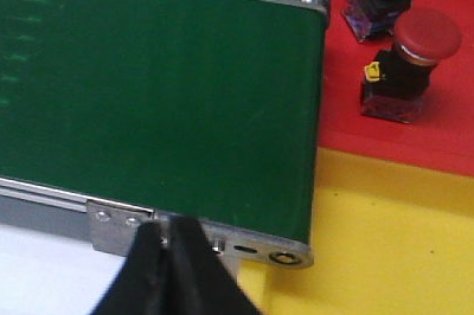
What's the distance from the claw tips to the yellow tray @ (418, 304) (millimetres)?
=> About 273 mm
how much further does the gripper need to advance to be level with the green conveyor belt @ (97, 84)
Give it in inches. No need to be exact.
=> About 8 in
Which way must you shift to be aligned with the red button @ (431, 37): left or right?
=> Right
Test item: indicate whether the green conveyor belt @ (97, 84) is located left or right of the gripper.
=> Left
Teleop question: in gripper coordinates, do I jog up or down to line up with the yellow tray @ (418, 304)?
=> Down
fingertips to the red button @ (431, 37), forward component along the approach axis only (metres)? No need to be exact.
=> About 0.24 m
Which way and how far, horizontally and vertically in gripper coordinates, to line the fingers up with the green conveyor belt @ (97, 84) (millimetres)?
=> 41 mm to the left; 31 mm down
